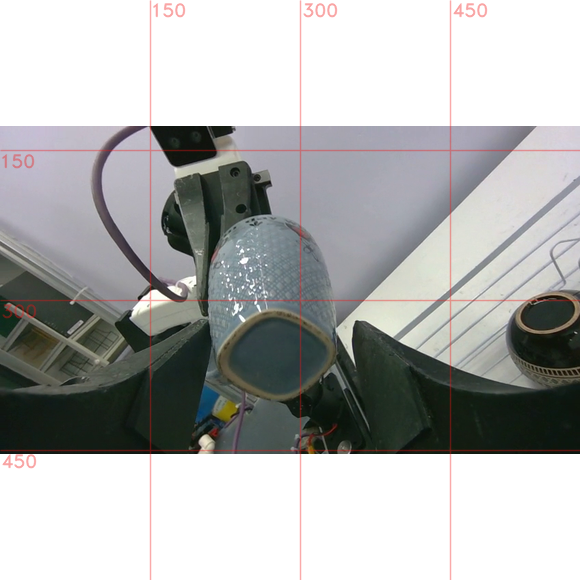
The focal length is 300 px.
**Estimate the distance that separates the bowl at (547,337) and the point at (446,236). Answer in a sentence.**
The estimated distance from the point at (446,236) to the bowl at (547,337) is 430 millimeters.

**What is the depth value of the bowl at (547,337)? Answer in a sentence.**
From the lens, the bowl at (547,337) is about 289 millimeters away.

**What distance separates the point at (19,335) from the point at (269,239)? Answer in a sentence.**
The distance of the point at (19,335) from the point at (269,239) is about 2241 millimeters.

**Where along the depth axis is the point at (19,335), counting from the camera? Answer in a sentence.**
The point at (19,335) lies at roughly 1720 millimeters from the camera.

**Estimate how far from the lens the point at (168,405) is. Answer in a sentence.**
In this image, the depth of the point at (168,405) is roughly 95 millimeters.

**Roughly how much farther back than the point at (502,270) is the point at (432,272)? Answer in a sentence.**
The additional distance from the camera to the point at (432,272), beyond the point at (502,270), is 133 millimeters.

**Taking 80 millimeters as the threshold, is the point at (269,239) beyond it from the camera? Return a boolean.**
true

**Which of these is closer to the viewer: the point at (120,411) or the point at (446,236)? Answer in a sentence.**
The point at (120,411) and the point at (446,236) differ in depth, and the closer of them is the point at (120,411).

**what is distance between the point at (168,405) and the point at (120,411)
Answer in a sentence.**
The vector from the point at (168,405) to the point at (120,411) has a length of 29 millimeters.

